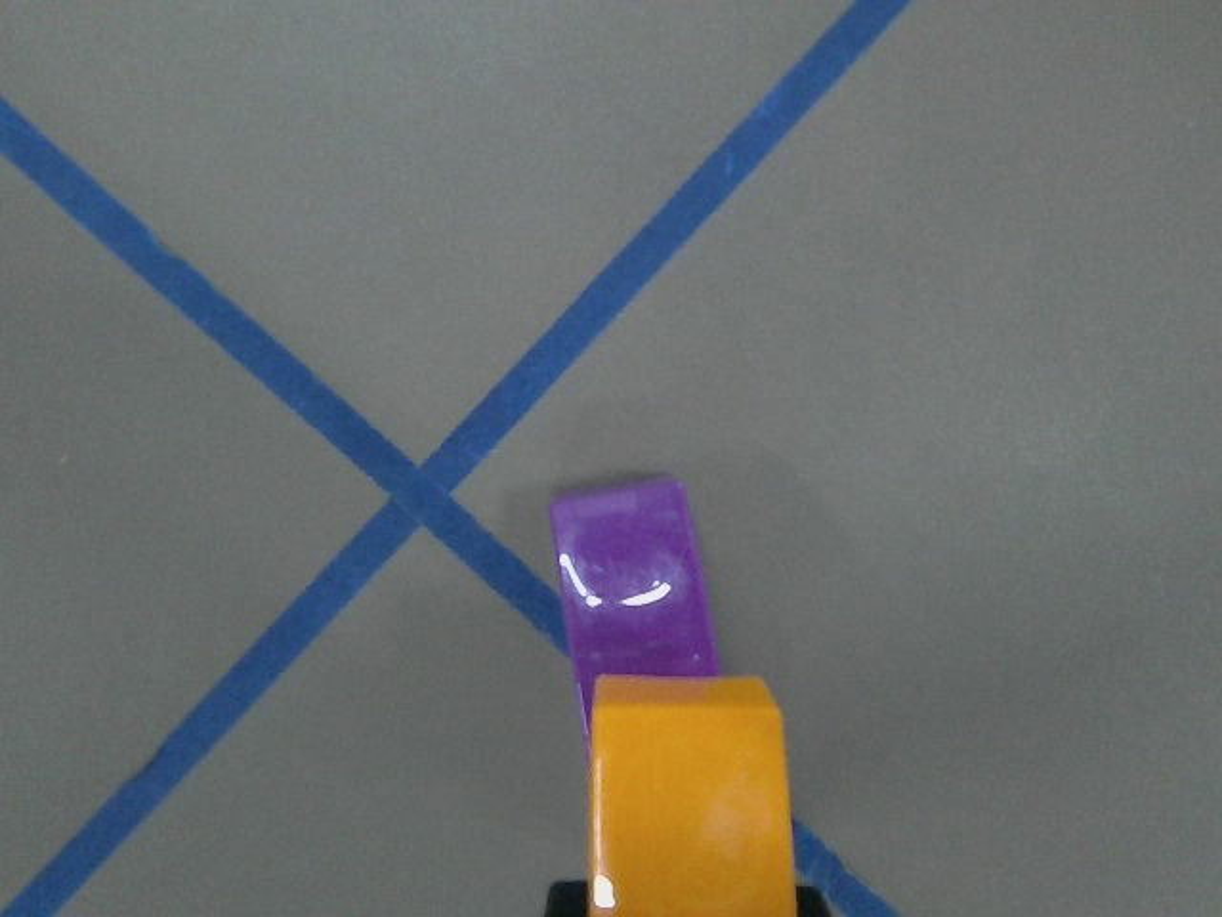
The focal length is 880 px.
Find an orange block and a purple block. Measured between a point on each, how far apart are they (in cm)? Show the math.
Orange block: at (686, 795), depth ≈ 13.8 cm
Purple block: at (631, 574), depth ≈ 19.3 cm
Difference in the image plane ≈ 2.8 cm
Depth difference = 19.3 - 13.8 = 5.5 cm
Distance = √(difference in the image plane² + depth difference²) = √(2.8² + 5.5²) = 6.2 cm
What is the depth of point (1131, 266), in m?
0.216
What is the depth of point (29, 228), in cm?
20.8
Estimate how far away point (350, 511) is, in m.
0.215
